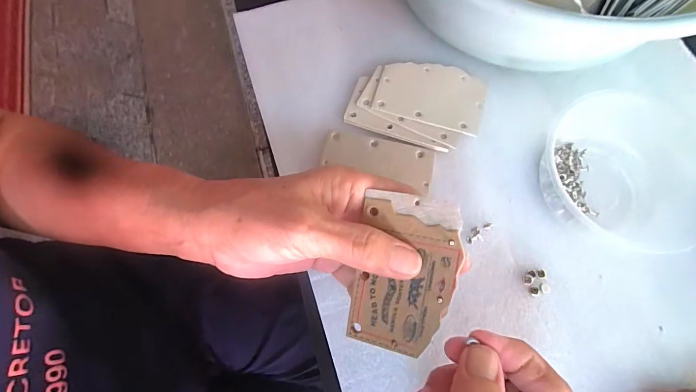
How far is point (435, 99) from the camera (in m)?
0.29
